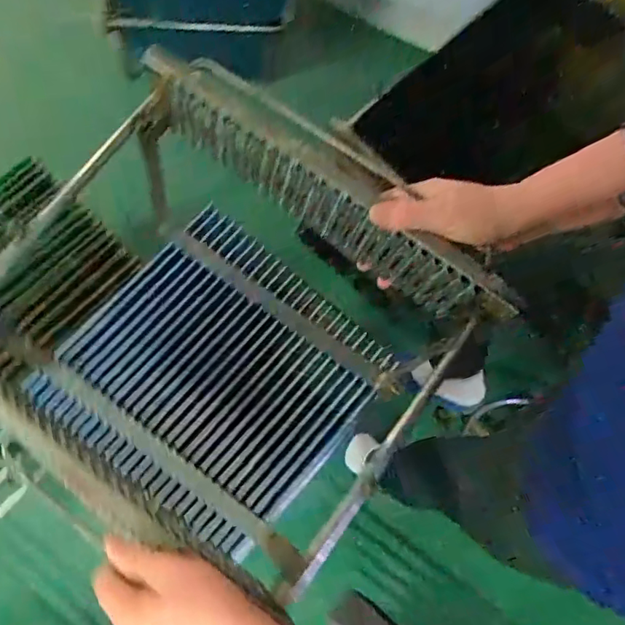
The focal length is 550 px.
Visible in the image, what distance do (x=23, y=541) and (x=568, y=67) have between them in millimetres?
1800

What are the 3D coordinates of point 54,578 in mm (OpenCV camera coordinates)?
(-655, 678, 1242)

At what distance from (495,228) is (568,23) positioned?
1155 millimetres

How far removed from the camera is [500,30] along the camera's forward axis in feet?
4.502

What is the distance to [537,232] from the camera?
50.7cm

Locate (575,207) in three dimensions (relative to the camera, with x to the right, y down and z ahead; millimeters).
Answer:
(206, -81, 500)

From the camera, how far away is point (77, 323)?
678mm

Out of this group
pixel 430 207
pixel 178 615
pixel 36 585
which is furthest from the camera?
pixel 36 585

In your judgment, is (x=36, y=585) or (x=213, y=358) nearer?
(x=213, y=358)

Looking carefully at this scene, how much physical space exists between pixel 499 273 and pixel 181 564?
356 mm

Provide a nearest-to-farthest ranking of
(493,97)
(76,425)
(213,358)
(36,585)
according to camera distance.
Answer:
(76,425) < (213,358) < (36,585) < (493,97)

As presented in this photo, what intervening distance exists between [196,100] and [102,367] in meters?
0.345

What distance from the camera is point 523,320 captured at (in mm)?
505

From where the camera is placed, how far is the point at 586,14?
1423 mm

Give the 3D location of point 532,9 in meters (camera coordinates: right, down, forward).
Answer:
(0.458, -0.653, 1.366)

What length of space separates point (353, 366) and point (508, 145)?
41.43 inches

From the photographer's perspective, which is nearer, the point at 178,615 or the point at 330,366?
the point at 178,615

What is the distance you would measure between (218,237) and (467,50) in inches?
36.21

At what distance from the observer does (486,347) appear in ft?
1.670

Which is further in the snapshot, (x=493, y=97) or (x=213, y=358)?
(x=493, y=97)

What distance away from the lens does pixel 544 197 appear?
50.8 cm

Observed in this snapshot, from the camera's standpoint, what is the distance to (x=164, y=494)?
2.061 feet

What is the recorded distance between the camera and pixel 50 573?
124.8 cm
